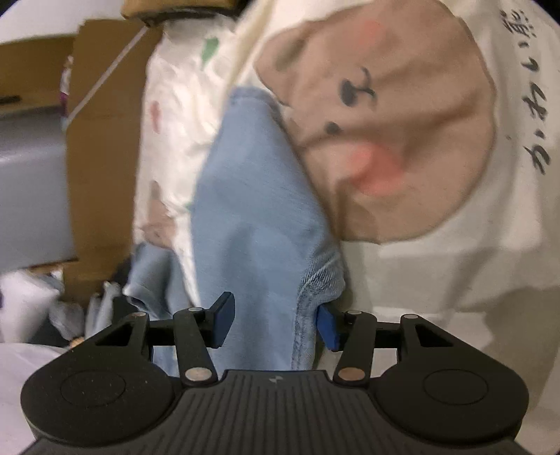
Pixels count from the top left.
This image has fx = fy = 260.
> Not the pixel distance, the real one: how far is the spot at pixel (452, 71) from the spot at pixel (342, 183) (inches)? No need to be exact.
About 4 in.
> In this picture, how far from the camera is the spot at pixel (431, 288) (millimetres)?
Estimated at 121 mm.
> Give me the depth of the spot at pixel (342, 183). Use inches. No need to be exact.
Roughly 6 in from the viewpoint.
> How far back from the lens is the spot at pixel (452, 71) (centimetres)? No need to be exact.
About 9 cm from the camera.
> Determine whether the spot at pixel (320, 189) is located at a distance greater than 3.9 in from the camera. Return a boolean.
True
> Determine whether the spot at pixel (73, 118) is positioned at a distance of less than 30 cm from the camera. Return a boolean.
False
